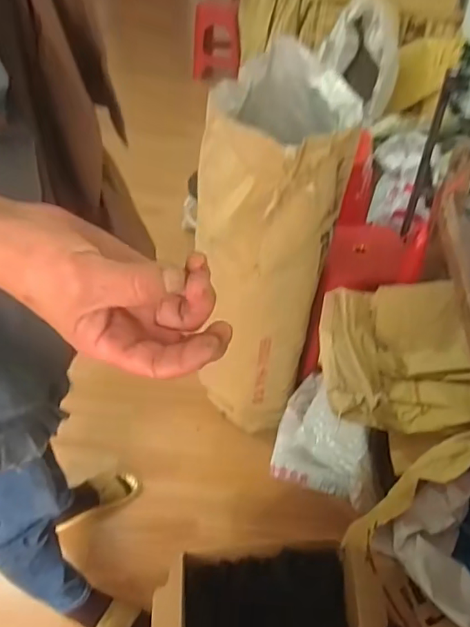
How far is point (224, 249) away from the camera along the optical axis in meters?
1.10

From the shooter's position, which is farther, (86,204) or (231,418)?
(231,418)

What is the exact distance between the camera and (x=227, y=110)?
1.12m

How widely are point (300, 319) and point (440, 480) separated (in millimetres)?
630

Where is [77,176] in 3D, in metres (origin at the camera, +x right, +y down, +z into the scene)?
(-0.206, -0.163, 0.767)

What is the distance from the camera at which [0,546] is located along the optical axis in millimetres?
765

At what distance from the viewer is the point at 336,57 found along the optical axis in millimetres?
2460

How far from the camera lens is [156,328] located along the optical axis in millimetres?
333

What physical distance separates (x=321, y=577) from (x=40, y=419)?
44.3cm

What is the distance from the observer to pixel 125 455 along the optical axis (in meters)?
1.38

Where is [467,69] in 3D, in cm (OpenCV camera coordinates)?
(55.8, -54.0, 134.8)

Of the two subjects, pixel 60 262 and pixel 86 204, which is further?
pixel 86 204

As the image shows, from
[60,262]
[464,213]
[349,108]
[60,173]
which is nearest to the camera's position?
[60,262]

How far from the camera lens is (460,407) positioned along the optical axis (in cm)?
89.4

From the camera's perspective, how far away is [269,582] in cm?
65.2

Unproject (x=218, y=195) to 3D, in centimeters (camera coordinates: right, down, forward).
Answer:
(-2.6, -20.3, 107.7)

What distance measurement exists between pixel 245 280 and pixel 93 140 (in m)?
0.49

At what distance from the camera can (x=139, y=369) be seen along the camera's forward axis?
306 mm

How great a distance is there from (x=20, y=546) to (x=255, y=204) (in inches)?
29.06

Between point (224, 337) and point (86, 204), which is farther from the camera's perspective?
point (86, 204)

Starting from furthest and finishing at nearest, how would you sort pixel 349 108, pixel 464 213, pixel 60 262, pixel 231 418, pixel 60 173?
pixel 231 418
pixel 349 108
pixel 464 213
pixel 60 173
pixel 60 262

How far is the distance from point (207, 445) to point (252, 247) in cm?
61.7

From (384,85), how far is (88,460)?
2042 millimetres
